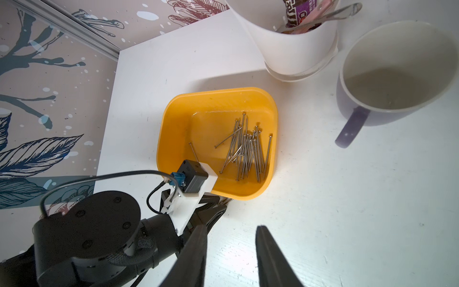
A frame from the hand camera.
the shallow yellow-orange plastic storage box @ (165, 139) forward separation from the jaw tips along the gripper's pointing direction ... 24.7cm.
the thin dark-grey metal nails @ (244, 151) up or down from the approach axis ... Down.
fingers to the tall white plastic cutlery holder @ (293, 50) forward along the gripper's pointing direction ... 16.1cm.
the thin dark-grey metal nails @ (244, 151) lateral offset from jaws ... 2.6cm to the right.
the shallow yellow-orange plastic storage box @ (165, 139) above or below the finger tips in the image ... Above.
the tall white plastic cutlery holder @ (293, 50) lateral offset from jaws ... 7.6cm to the right.
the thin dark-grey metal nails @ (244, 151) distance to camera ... 30.9cm.
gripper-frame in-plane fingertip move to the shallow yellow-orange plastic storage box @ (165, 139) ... 14.0cm to the left, 6.1cm down.
